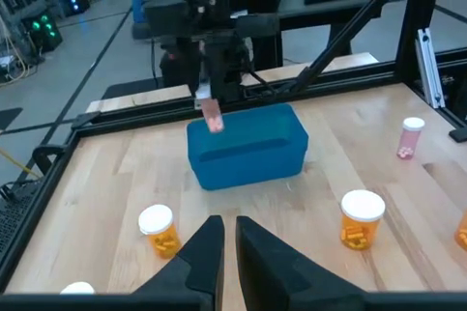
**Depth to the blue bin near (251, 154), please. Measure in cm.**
46.7 centimetres.

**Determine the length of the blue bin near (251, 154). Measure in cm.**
18.2 centimetres.

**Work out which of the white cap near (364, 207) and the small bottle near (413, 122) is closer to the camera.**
The white cap.

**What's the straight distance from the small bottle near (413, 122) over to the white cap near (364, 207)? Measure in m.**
0.198 metres.

